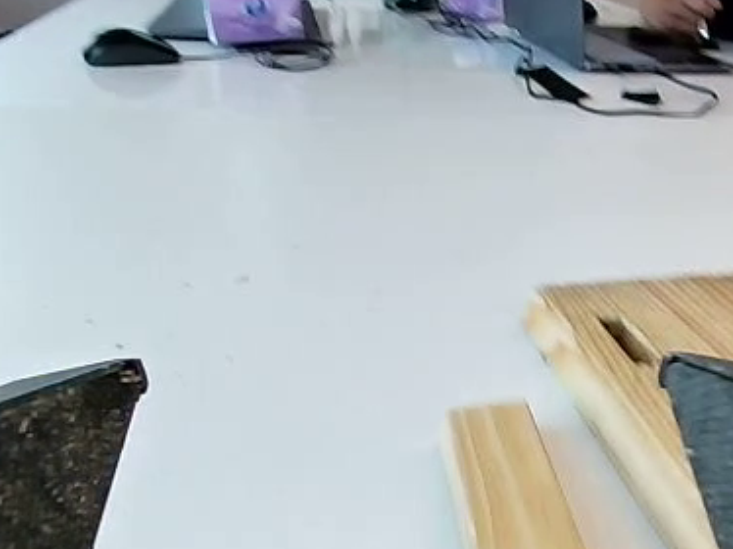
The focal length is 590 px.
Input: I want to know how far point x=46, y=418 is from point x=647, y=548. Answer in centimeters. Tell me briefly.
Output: Straight line: 20.3 centimeters.
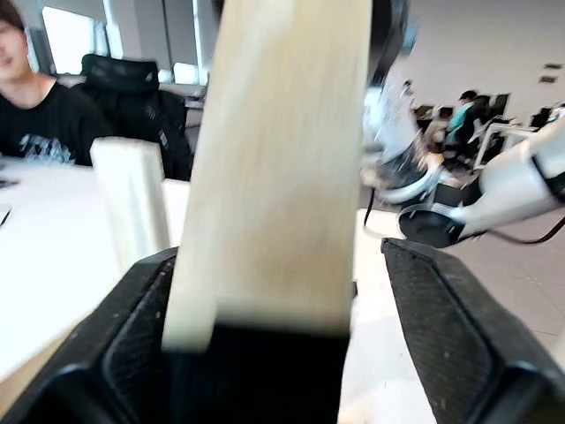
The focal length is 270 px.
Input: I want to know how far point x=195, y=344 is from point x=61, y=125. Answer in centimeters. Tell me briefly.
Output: Straight line: 110.6 centimeters.
